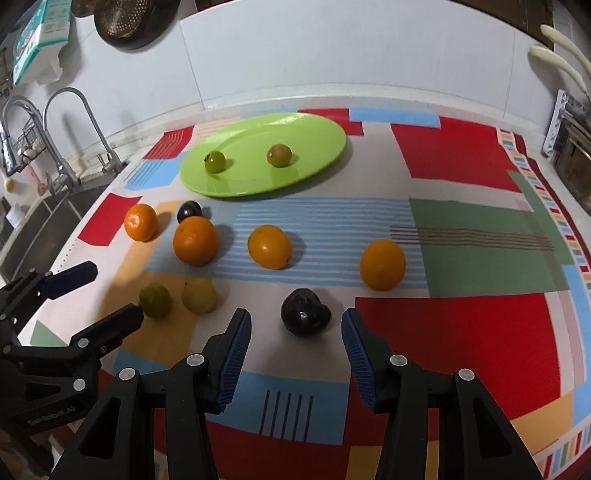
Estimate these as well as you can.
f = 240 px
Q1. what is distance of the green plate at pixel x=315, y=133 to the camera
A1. Depth: 11.9 inches.

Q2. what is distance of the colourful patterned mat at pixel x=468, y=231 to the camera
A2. Depth: 7.1 inches.

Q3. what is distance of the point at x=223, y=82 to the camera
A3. Depth: 13.8 inches.

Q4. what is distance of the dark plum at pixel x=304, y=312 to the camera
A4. Depth: 5.2 inches.

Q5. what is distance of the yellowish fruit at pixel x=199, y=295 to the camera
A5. Depth: 5.9 inches.

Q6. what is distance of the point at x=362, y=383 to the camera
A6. Depth: 3.0 inches.

